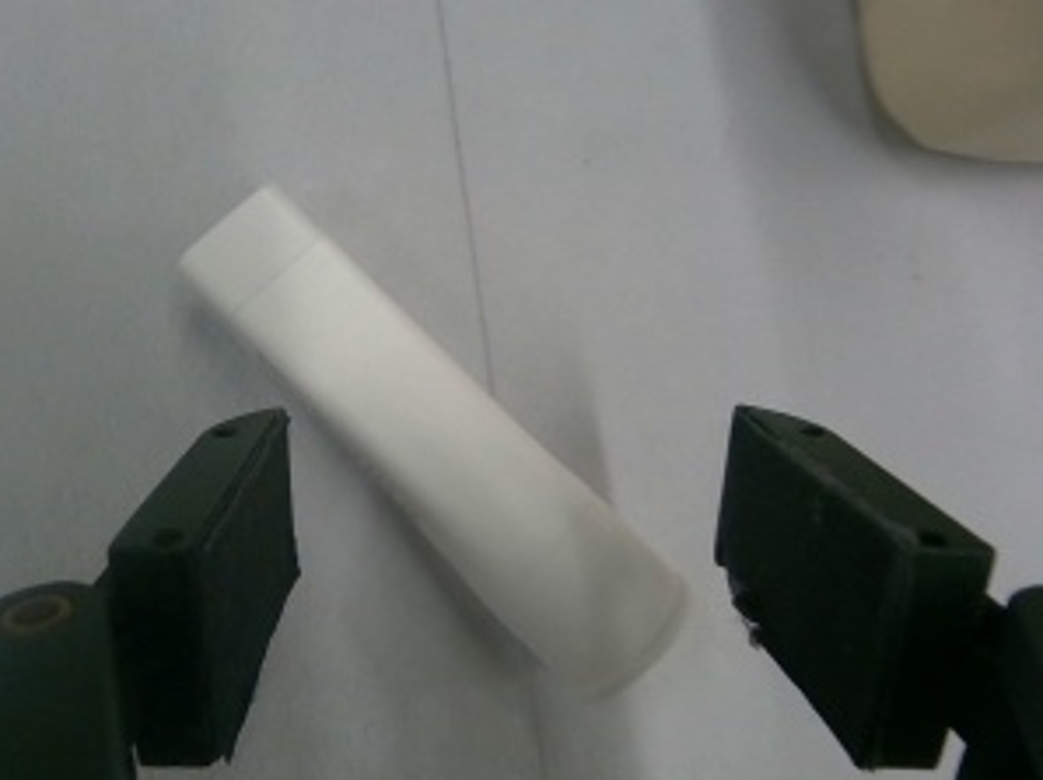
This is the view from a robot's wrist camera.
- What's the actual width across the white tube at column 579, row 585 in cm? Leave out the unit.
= 2.0
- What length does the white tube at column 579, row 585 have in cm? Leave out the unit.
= 8.6
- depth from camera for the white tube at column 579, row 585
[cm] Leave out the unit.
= 10.6
